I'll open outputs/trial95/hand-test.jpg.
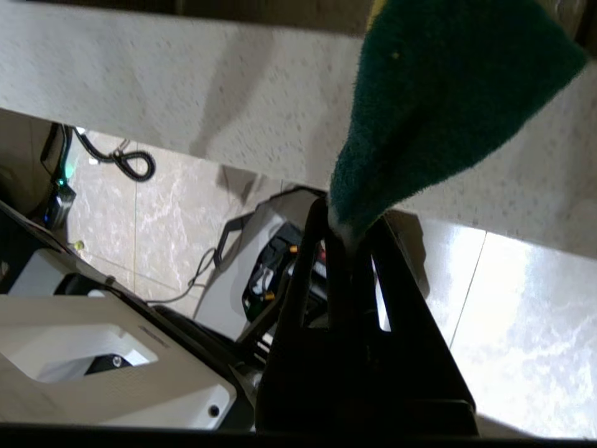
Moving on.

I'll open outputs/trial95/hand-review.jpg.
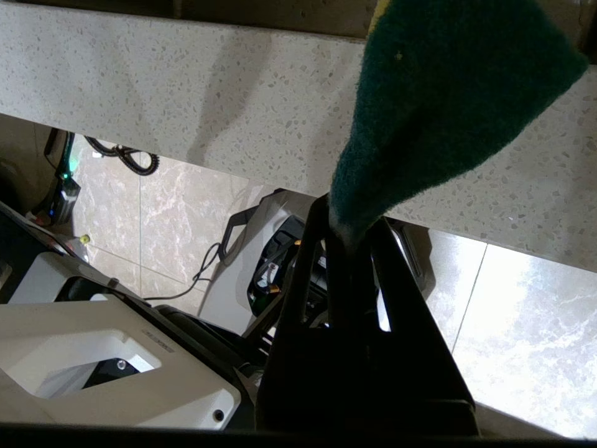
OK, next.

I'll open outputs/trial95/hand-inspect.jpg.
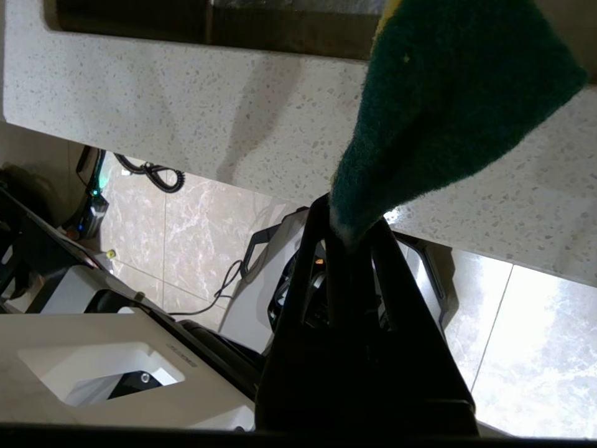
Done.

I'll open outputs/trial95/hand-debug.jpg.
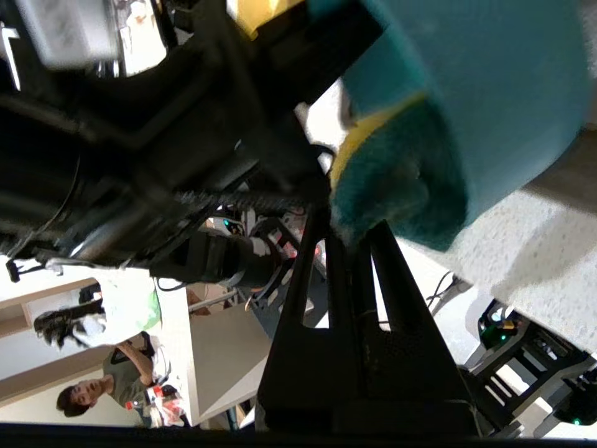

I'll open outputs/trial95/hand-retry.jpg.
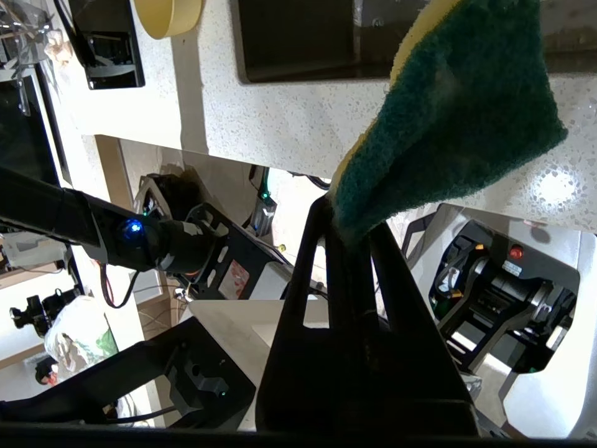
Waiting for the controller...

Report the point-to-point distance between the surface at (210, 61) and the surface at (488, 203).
around 399mm
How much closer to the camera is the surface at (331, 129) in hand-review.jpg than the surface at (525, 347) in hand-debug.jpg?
694mm
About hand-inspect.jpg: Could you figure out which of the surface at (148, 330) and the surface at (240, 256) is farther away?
the surface at (240, 256)
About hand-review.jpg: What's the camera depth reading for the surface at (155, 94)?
around 304mm
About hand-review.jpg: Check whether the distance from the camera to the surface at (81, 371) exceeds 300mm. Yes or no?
yes
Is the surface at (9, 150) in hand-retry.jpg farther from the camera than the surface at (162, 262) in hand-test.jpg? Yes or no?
no
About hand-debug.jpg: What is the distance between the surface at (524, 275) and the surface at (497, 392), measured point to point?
around 713mm
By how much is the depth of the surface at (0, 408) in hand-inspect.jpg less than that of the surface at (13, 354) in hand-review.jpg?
66mm
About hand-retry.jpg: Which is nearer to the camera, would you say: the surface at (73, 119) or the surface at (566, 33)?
the surface at (566, 33)
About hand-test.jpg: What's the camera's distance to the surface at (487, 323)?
around 1097mm
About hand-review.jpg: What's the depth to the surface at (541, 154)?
around 209mm
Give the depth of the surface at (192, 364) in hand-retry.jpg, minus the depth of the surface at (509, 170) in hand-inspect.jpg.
92mm
